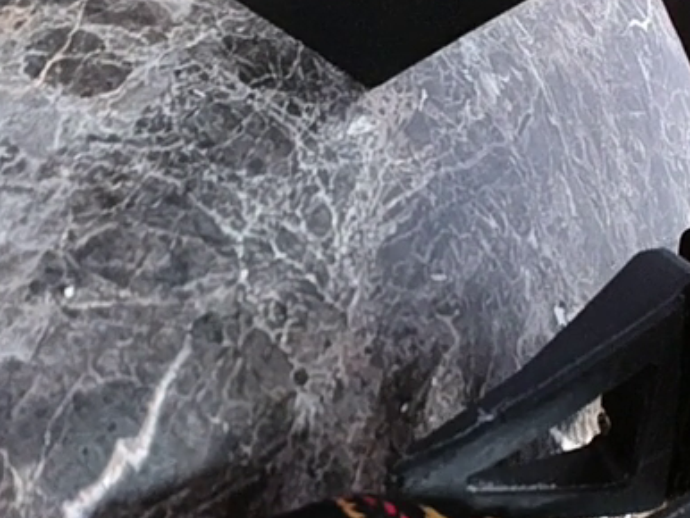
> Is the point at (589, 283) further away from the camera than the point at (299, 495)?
Yes.
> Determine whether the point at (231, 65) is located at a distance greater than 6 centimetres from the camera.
Yes.
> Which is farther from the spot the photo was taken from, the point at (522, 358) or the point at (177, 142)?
The point at (522, 358).
